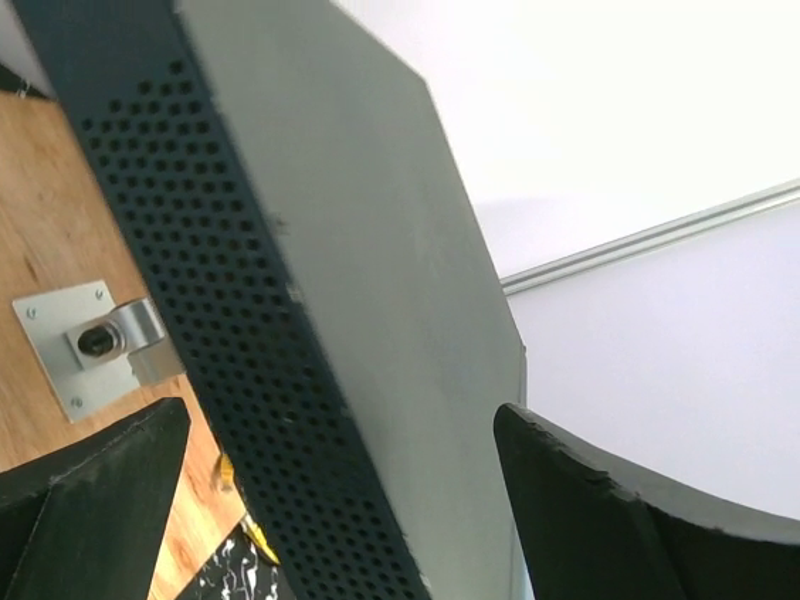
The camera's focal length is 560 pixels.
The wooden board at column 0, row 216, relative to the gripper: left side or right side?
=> Left
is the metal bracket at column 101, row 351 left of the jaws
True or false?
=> True
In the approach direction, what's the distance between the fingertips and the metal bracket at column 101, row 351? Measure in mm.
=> 182 mm
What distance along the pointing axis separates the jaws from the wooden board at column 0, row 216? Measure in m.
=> 0.26 m
